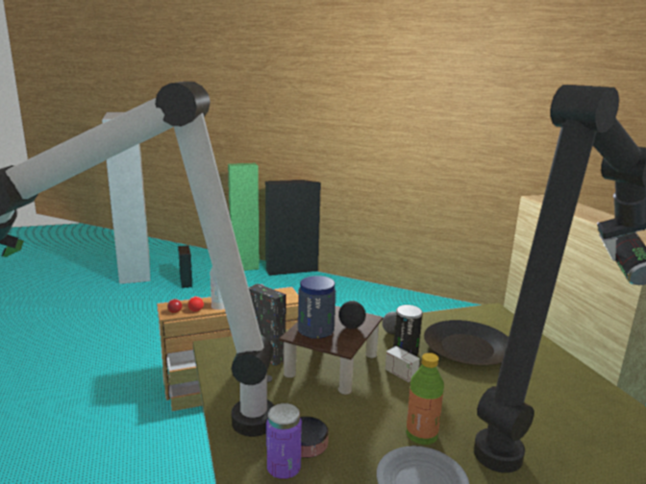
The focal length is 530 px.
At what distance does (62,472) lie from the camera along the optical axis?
7.065 ft

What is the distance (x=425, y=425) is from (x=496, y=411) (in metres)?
0.143

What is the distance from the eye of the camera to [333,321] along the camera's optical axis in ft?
3.989

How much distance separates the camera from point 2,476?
2.124m

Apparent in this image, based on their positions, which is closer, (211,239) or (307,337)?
(211,239)

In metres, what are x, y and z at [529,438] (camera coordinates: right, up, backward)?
(0.414, -0.395, -1.065)

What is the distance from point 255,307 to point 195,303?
52.91 inches

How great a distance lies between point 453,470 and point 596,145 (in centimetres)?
62.1

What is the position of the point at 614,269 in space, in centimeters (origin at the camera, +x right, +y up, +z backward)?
(123.6, -11.7, -224.8)

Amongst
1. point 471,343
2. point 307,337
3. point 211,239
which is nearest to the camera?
point 211,239

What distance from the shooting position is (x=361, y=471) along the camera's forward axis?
0.966 metres

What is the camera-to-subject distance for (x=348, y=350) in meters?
1.169

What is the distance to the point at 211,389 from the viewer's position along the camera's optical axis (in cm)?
118.7

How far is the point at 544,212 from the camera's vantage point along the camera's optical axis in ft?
2.873

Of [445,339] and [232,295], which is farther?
[445,339]

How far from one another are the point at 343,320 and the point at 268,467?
39.1 cm

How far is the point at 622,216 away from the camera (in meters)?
1.033

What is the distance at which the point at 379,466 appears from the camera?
3.126ft

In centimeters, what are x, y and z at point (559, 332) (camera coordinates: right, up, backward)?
(115.3, -44.5, -259.3)

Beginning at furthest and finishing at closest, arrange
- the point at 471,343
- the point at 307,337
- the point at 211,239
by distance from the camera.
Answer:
1. the point at 471,343
2. the point at 307,337
3. the point at 211,239

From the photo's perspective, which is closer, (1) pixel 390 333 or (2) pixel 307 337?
(2) pixel 307 337

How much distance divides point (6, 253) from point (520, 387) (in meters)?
0.988

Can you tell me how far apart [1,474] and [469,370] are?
6.445 feet
